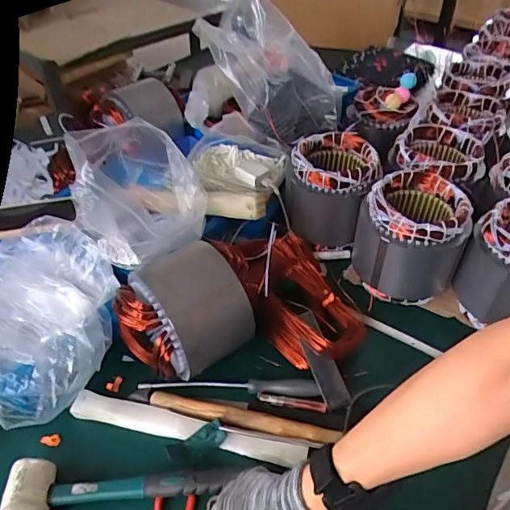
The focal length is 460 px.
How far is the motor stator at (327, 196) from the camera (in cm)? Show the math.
Edge pixels: (332, 131), (332, 247)
True span ~ 20.0 cm
Span in pixels = 247 - 131 = 116 px
Depth = focal length * true span / span in pixels = 460 * 20.0 / 116 = 79.3 cm
